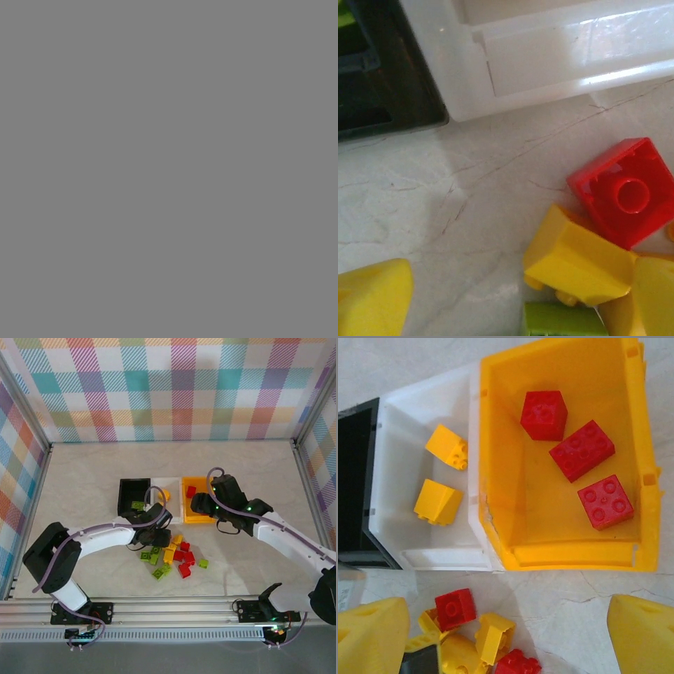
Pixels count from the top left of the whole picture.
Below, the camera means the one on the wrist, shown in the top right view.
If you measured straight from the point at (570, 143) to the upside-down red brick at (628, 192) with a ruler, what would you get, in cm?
approx. 3.3 cm

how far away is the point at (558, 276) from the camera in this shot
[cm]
approx. 10.0 cm

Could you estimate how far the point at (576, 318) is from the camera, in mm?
approx. 110 mm

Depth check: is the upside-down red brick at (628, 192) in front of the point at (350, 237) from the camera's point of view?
yes

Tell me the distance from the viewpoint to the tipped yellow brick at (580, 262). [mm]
approx. 91 mm

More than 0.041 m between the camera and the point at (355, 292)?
yes

